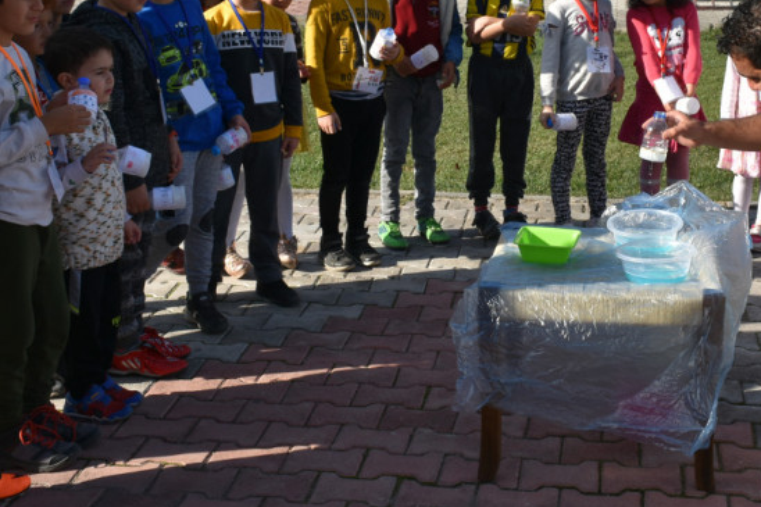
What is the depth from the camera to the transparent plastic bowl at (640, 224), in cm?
394.6
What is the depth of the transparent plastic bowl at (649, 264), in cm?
358.4
